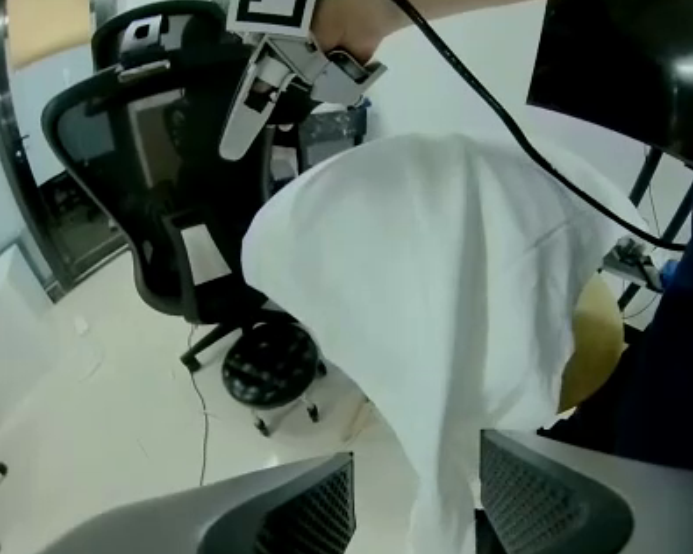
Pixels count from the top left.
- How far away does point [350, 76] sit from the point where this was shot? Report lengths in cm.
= 24.1
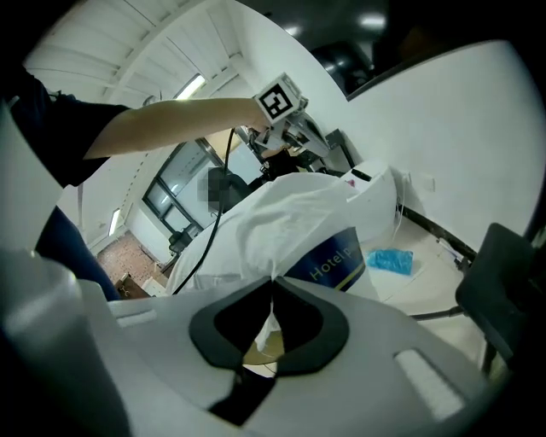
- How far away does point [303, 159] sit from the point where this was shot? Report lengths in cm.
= 115.0
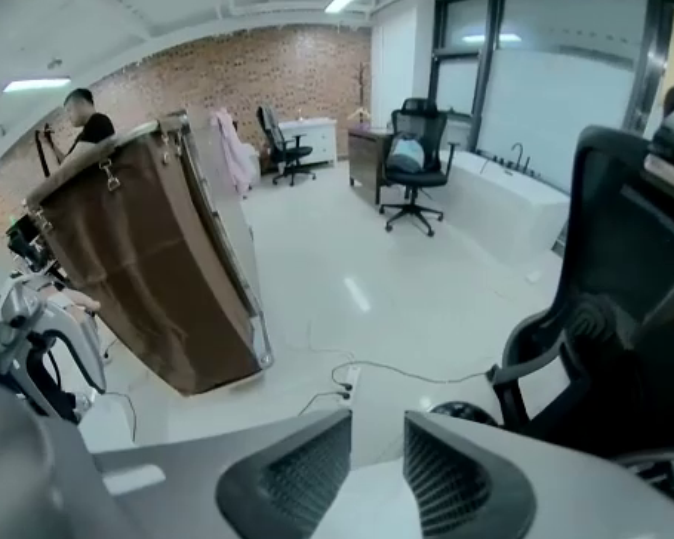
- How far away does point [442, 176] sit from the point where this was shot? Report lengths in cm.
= 169.1
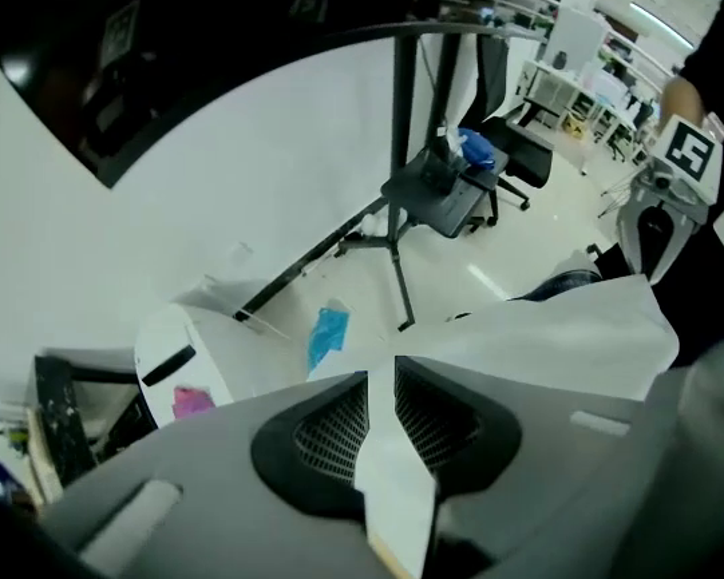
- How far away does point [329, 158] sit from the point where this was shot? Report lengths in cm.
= 67.0
